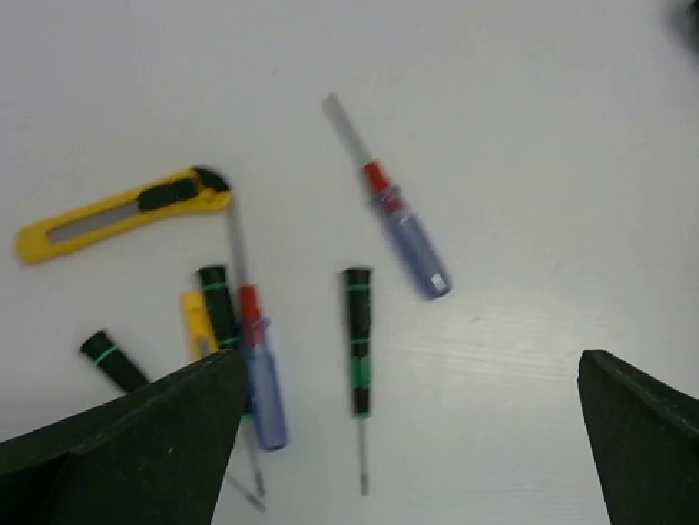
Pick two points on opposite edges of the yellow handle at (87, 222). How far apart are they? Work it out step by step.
Actual size ≈ 11.4 cm
Edge pixels: (16, 243), (211, 188)
Size in the image = sqrt((211 - 16)^2 + (243 - 188)^2) = 203 px
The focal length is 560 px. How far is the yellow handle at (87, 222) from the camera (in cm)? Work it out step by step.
Distance from the camera = focal length * actual size / size in the image = 560 * 11.4 / 203 = 31.4 cm
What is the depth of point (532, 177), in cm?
41.0
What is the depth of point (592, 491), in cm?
39.0
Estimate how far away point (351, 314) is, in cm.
35.7
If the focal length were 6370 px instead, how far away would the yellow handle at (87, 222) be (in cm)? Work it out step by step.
Distance from the camera = focal length * actual size / size in the image = 6370 * 11.4 / 203 = 357.7 cm
